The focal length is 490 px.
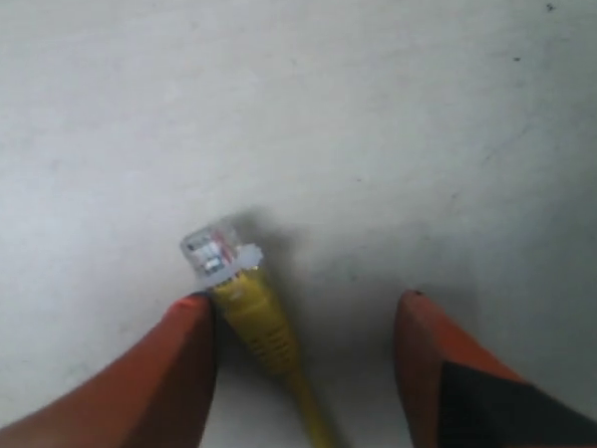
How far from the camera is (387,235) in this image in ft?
0.44

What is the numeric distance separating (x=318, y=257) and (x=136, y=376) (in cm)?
6.3

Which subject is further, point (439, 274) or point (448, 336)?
point (439, 274)

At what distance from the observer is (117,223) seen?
5.11 inches

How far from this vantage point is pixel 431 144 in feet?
0.42

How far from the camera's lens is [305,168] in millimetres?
130

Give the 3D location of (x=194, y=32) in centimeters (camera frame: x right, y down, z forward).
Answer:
(-2.6, -4.8, 12.2)

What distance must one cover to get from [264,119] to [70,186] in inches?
2.07

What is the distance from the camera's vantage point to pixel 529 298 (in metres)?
0.14

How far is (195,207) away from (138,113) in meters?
0.03

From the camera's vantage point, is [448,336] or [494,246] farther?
[494,246]

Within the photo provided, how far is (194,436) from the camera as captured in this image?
0.342 feet

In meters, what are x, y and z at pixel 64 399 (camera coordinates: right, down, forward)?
(-0.034, 0.026, 0.075)

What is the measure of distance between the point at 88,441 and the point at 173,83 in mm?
87

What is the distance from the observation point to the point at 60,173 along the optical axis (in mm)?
127

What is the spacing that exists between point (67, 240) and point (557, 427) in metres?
0.12

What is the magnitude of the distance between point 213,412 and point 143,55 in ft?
0.31

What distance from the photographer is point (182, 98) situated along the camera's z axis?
0.12 m

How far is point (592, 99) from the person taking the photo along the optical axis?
129 millimetres

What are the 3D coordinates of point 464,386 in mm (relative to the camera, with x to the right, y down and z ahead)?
(26, 25, 80)
